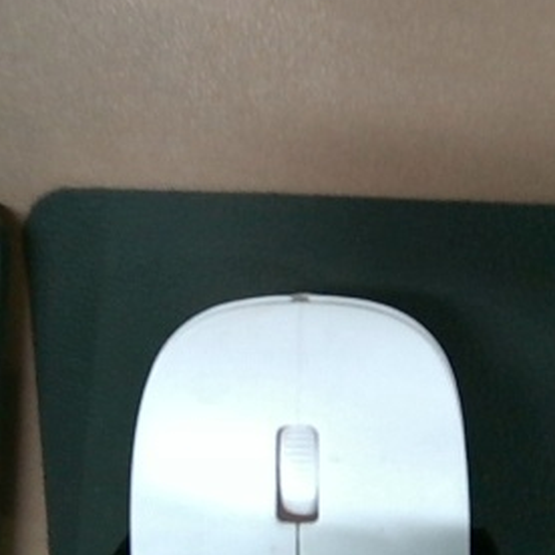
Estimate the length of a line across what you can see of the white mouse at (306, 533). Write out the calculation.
Physical span ≈ 5.6 cm
Opposite edges: (131, 533), (467, 533)
Span in pixels = 467 - 131 = 336 px
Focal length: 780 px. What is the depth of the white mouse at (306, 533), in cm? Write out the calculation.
Distance from the camera = focal length · physical span / span in pixels = 780 · 5.6 / 336 = 13.0 cm
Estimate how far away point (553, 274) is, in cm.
15.8
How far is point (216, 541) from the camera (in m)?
0.13
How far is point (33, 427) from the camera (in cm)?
17.8
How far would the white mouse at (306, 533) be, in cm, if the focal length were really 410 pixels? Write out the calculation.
Distance from the camera = focal length · physical span / span in pixels = 410 · 5.6 / 336 = 6.8 cm
